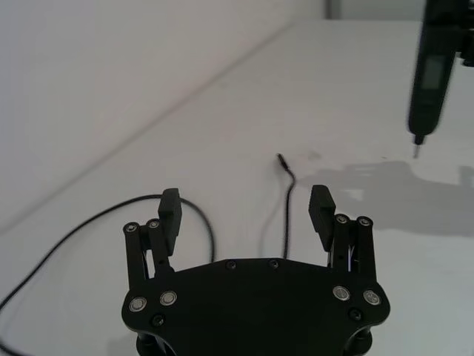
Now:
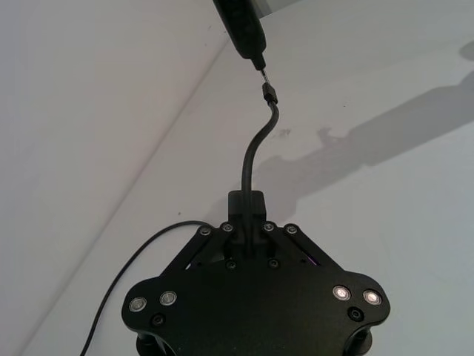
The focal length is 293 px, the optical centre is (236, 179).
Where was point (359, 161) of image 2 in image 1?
[417, 228]
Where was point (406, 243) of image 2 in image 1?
[440, 340]
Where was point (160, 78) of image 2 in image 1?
[241, 49]
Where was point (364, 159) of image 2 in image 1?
[423, 229]
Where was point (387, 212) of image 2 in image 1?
[430, 297]
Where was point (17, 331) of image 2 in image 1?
[23, 235]
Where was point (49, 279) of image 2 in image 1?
[67, 200]
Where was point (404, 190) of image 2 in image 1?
[456, 282]
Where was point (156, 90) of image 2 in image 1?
[232, 60]
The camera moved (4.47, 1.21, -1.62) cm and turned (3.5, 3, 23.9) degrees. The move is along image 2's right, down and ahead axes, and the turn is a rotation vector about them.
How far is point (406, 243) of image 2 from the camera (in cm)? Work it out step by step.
Same point in image 1: (440, 340)
Lens distortion: small
Without the rotation = (440, 340) rotated by (-3.5, -3, -23.9) degrees = (473, 263)
Shift in x = 473 - 406 = 67 px
Pixels from centre = 473 - 236 = 237 px
Depth = (focal length * move right - pixels from centre * move ahead) / shift = (293 * 4.47 - 237 * (-1.62)) / 67 = (1309.71 - (-383.94)) / 67 = 1693.65 / 67 = 25.3 cm
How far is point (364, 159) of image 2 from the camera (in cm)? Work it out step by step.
Same point in image 1: (423, 229)
Lens distortion: small
Without the rotation = (423, 229) rotated by (-3.5, -3, -23.9) degrees = (411, 170)
Shift in x = 411 - 364 = 47 px
Pixels from centre = 411 - 236 = 175 px
Depth = (focal length * move right - pixels from centre * move ahead) / shift = (293 * 4.47 - 175 * (-1.62)) / 47 = (1309.71 - (-283.5)) / 47 = 1593.21 / 47 = 33.9 cm
